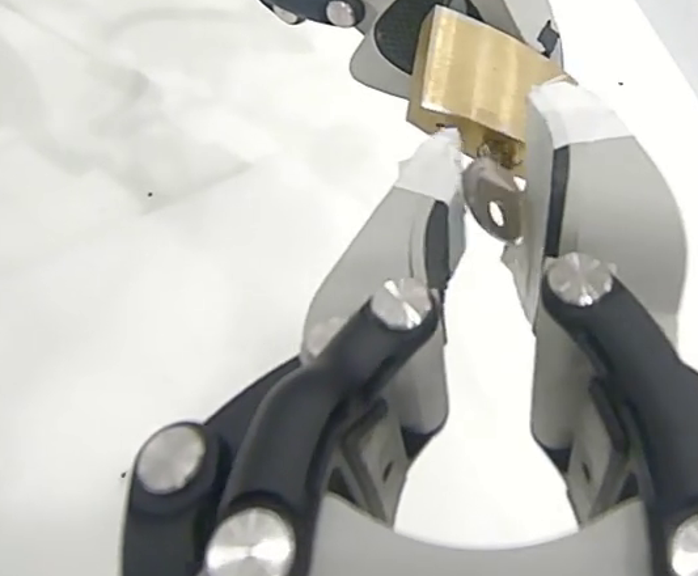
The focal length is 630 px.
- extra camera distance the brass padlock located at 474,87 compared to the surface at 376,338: 49 millimeters
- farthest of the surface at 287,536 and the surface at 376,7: The surface at 376,7
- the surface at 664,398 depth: 72 millimeters
